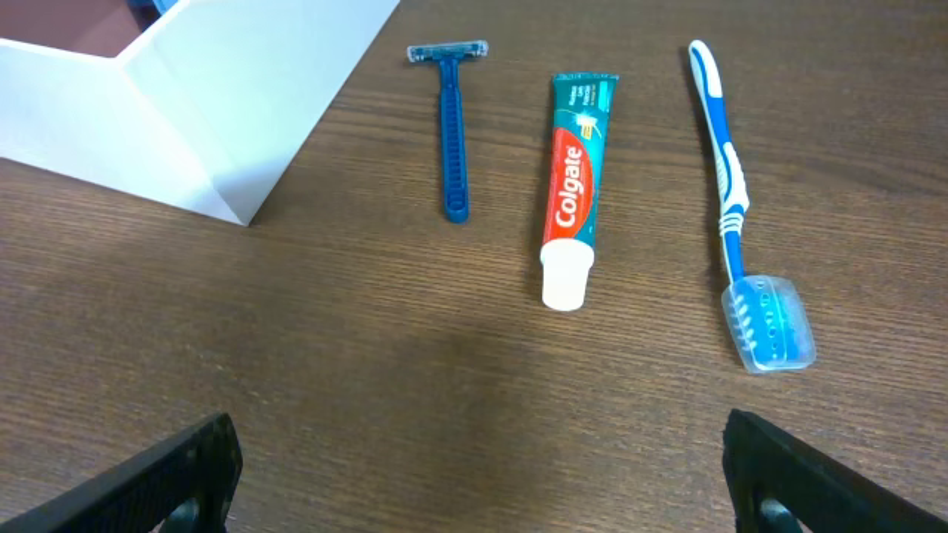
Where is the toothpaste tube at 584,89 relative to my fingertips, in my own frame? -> 0.059m to the right, then 0.050m up, then 0.194m forward
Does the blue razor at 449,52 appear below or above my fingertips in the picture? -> above
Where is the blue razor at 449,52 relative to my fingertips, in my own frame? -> 0.013m to the left, then 0.068m up, then 0.234m forward
